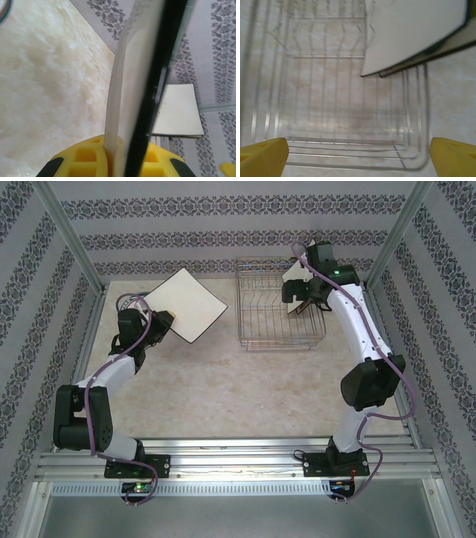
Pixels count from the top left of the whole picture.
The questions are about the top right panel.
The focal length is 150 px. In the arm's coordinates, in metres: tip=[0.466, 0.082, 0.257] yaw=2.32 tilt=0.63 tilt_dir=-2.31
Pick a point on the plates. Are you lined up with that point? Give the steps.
Plates: at (413, 33)
Where the gripper would land, going straight down: (364, 124)
Gap right in the picture ≈ 0.070 m
Gap up in the picture ≈ 0.128 m
Picture right, in the arm's axes = (cos(yaw), sin(yaw)) = (cos(2.32), sin(2.32)) = (-0.681, 0.732)
Picture up, in the arm's axes = (-sin(yaw), cos(yaw)) = (-0.732, -0.681)
Move = gap right × picture right + gap up × picture up = 0.070 × (-0.681, 0.732) + 0.128 × (-0.732, -0.681) = (-0.141, -0.036) m
Target = tip + move = (0.466, 0.082) + (-0.141, -0.036) = (0.325, 0.046) m
Length of the move = √((-0.141)² + (-0.036)²) = 0.146 m
Lined up (within 0.02 m)? 0.146 ≥ 0.02, so no
